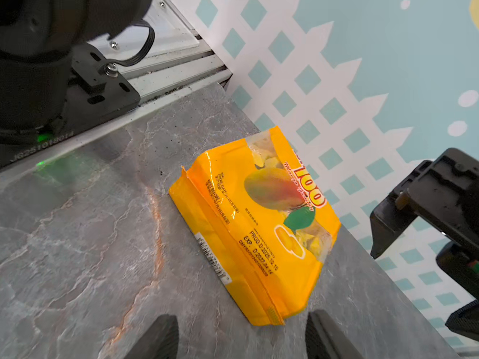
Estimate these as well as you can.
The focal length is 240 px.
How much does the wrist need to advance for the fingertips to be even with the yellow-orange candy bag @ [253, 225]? 9.6 centimetres
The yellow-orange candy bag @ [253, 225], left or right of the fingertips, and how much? 0.7 centimetres to the right
